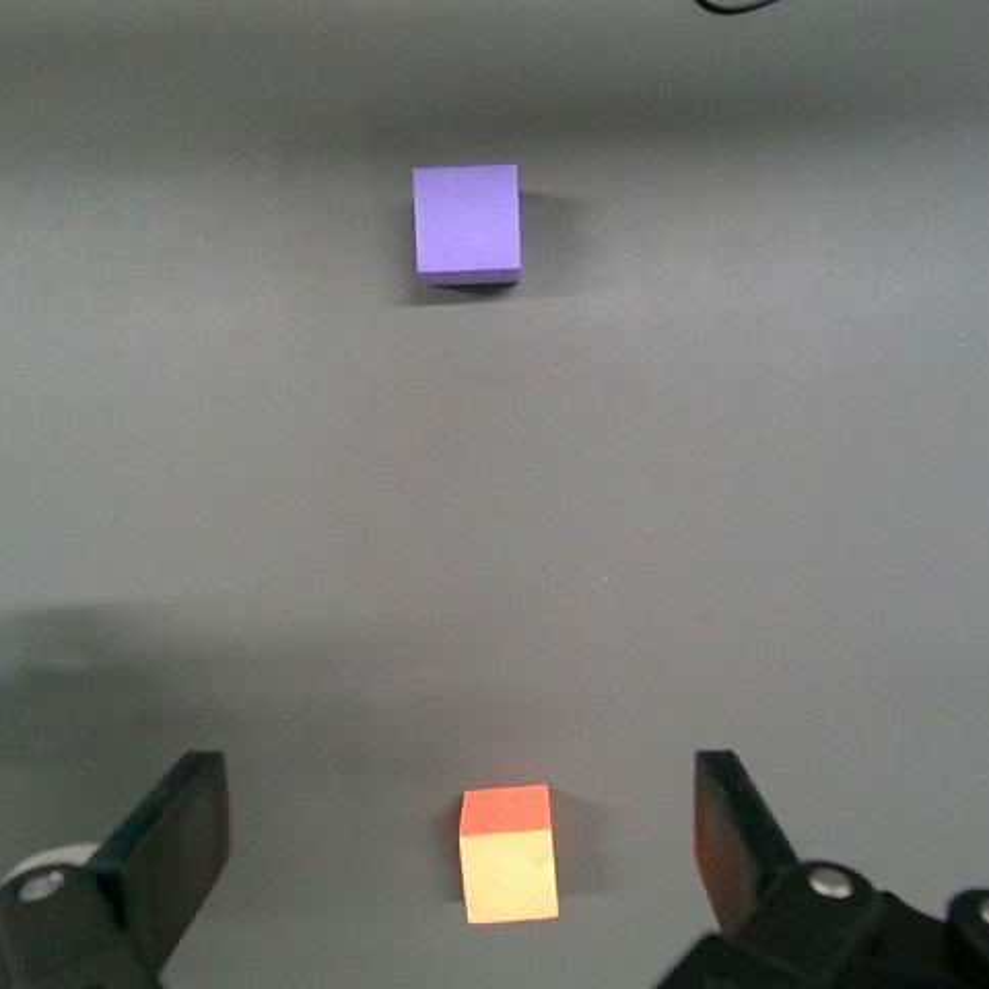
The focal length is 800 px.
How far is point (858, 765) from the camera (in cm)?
57.0
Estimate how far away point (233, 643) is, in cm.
56.6
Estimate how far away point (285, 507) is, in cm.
55.2
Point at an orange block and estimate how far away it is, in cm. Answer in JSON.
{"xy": [512, 856], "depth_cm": 52.2}
